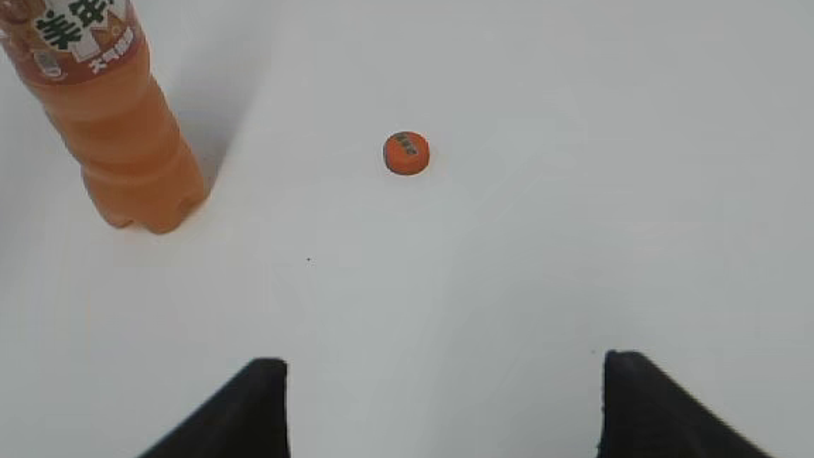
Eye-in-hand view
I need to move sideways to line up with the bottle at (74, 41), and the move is 0.162 meters to the left.
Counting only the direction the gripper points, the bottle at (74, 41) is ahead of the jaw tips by 0.229 meters.
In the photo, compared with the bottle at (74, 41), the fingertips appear lower.
